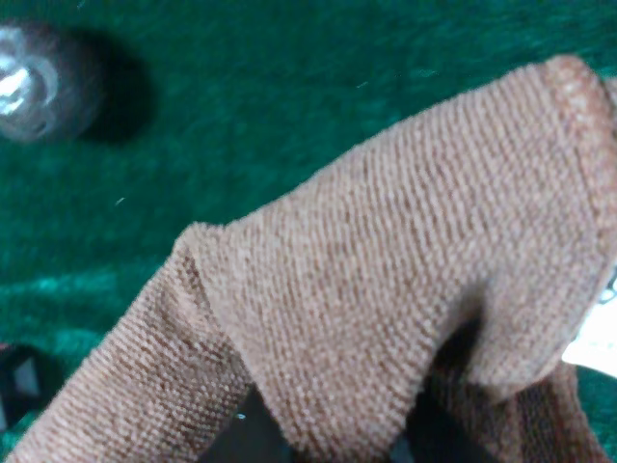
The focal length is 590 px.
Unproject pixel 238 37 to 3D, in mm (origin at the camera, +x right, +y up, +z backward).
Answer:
(-35, 95, -288)

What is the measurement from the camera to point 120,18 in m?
0.296

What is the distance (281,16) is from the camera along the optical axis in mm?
282

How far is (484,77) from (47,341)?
0.295m

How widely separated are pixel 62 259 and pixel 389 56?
0.718 feet

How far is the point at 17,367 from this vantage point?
36.8 centimetres

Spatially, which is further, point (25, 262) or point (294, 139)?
point (25, 262)

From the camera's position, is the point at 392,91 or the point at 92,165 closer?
the point at 392,91

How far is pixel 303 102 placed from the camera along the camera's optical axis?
0.292 metres

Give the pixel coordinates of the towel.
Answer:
(386, 260)

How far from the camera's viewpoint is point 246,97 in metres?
0.297

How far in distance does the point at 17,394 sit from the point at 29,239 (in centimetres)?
10.3

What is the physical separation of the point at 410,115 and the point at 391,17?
0.045m

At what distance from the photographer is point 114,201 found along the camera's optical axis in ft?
1.080

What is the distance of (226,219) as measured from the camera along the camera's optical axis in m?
0.320

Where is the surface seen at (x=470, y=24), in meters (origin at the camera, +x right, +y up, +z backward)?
(0.072, 0.094, -0.267)

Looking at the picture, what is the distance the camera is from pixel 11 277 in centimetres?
35.6

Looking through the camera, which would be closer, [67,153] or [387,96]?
[387,96]
